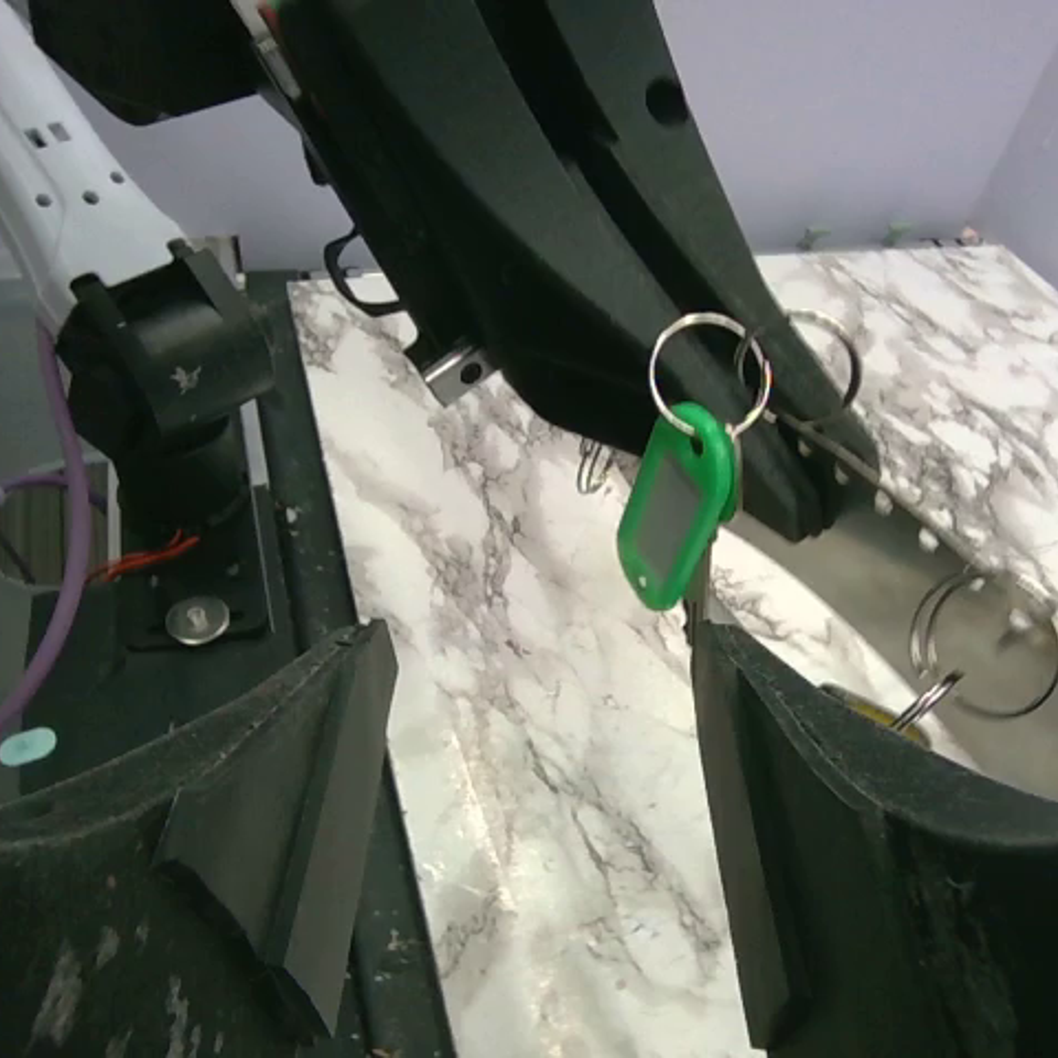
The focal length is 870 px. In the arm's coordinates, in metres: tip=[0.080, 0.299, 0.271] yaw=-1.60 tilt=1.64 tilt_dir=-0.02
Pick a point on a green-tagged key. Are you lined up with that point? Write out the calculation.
Green-tagged key: pixel (682, 497)
Going straight down, the gripper lands at: (460, 1047)
Gap right in the picture ~ 0.024 m
Gap up in the picture ~ 0.026 m
Picture right, in the arm's axes = (cos(yaw), sin(yaw)) = (cos(-1.60), sin(-1.60)) = (-0.029, -1.000)
Picture up, in the arm's axes = (-sin(yaw), cos(yaw)) = (1.000, -0.029)
Move = gap right * picture right + gap up * picture up = 0.024 * (-0.029, -1.000) + 0.026 * (1.000, -0.029) = (0.025, -0.025) m
Target = tip + move = (0.080, 0.299) + (0.025, -0.025) = (0.105, 0.274) m
Distance to move = sqrt(0.025**2 + (-0.025)**2) = 0.035 m
Lined up (within 0.02 m)? 0.035 >= 0.02, so no
